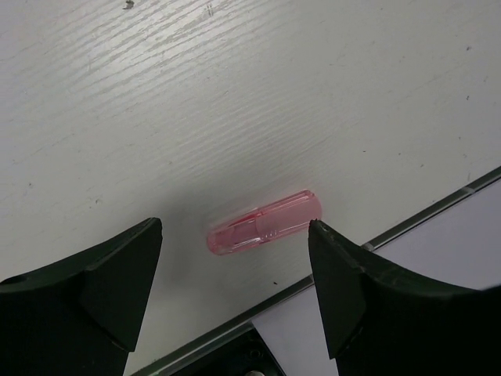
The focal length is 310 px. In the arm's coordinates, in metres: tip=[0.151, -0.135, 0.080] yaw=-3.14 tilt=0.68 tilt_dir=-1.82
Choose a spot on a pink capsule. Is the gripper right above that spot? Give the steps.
Pink capsule: pixel (270, 222)
Spot straight below the gripper: (218, 192)
Gap right in the picture ≈ 0.035 m
Gap up in the picture ≈ -0.021 m
Picture right, in the arm's axes = (cos(yaw), sin(yaw)) = (cos(-3.14), sin(-3.14)) = (-1.000, -0.002)
Picture up, in the arm's axes = (-sin(yaw), cos(yaw)) = (0.002, -1.000)
Move = gap right · picture right + gap up · picture up = 0.035 · (-1.000, -0.002) + (-0.021) · (0.002, -1.000) = (-0.035, 0.021) m
New position = tip + move = (0.151, -0.135) + (-0.035, 0.021) = (0.116, -0.114) m
Length of the move = √((-0.035)² + 0.021²) = 0.041 m
Lined up (within 0.02 m)? 0.041 ≥ 0.02, so no
